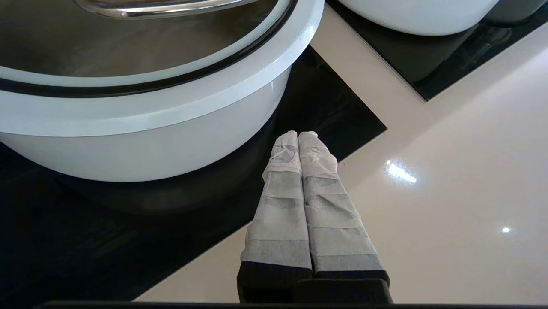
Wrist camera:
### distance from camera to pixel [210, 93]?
The depth is 169 mm.

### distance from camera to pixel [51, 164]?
The depth is 225 mm.

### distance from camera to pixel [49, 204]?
The depth is 247 mm.

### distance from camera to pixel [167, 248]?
The depth is 249 mm.

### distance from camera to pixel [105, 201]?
The depth is 257 mm.

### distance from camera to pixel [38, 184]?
The depth is 252 mm.

